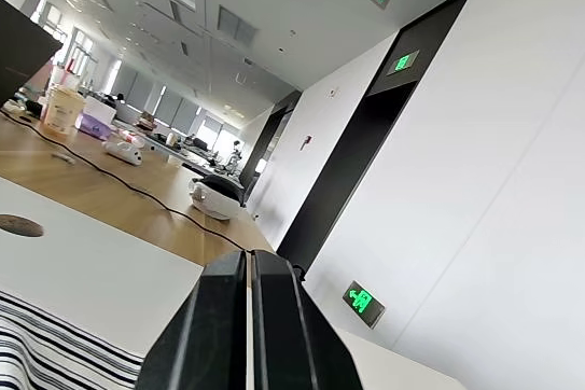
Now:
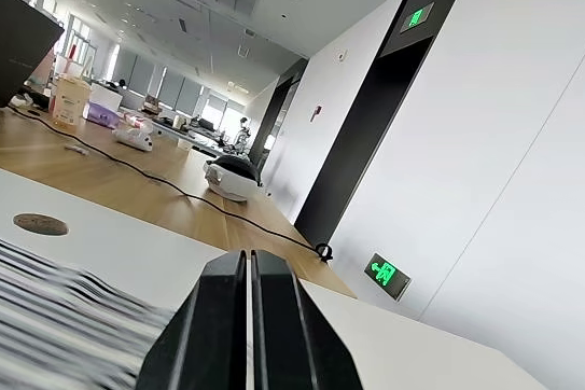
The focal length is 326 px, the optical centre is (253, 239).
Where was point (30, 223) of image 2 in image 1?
[7, 224]
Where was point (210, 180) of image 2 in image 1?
[194, 197]
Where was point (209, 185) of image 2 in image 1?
[193, 202]
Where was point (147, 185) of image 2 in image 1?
[130, 197]
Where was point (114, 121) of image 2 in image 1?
[106, 133]
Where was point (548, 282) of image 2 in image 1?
[512, 319]
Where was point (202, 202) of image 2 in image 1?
[183, 217]
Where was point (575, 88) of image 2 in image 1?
[543, 139]
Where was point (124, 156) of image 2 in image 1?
[111, 168]
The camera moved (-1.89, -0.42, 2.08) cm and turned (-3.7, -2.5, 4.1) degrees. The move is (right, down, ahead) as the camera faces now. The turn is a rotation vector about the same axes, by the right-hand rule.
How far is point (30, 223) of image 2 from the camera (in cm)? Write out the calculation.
Match in image 1: (7, 224)
Lens distortion: small
Without the rotation = (7, 224) rotated by (3.7, 2.5, -4.1) degrees = (27, 220)
Parallax in x = 27 - 30 = -3 px, too small to triangulate
Depth: about 32.7 cm
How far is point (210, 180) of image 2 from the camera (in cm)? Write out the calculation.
Match in image 1: (194, 197)
Lens distortion: small
Without the rotation = (194, 197) rotated by (3.7, 2.5, -4.1) degrees = (204, 180)
Parallax in x = 204 - 210 = -6 px, too small to triangulate
Depth: about 91.9 cm
